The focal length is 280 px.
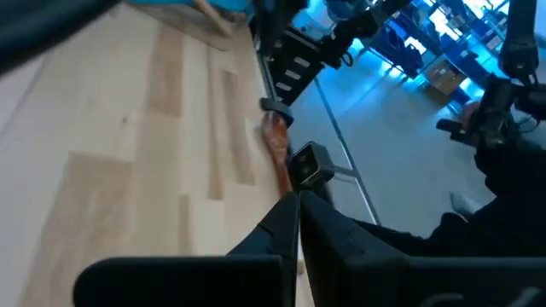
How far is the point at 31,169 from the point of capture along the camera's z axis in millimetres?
201

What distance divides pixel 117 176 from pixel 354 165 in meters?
2.29

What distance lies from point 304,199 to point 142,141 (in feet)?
0.73

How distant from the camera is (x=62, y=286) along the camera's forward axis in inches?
6.74

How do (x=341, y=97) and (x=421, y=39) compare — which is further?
(x=421, y=39)

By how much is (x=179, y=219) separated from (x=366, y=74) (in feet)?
14.68

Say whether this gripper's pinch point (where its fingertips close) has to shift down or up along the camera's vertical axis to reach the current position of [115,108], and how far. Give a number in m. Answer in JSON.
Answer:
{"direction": "up", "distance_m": 0.067}

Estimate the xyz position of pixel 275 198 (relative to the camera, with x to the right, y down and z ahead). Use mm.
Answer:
(1, 49, 323)

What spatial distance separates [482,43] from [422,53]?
883 mm

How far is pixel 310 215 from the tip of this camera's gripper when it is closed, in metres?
0.03

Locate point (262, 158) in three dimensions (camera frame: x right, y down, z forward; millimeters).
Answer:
(-16, 2, 355)

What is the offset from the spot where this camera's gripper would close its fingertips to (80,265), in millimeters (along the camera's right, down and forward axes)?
(-140, 54, 73)

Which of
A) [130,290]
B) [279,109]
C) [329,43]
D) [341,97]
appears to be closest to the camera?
[130,290]

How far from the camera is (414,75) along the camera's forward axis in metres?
4.64

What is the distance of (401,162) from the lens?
2946mm

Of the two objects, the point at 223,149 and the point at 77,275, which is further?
the point at 223,149

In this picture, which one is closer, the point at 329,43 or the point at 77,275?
the point at 77,275

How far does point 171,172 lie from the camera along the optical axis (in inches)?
10.47

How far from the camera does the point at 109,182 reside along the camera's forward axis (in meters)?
0.23

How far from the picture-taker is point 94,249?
0.19 m

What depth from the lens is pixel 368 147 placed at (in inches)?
108.27

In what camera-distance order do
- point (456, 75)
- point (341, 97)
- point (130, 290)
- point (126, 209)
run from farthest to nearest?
1. point (456, 75)
2. point (341, 97)
3. point (126, 209)
4. point (130, 290)

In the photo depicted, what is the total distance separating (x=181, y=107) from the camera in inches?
12.95

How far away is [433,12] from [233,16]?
4.77m

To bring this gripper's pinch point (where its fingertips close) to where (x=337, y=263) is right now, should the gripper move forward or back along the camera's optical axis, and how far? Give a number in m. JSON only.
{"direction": "back", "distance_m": 0.048}

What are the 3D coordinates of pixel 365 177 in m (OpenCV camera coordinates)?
(0.770, 0.182, 2.347)

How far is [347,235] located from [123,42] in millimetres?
380
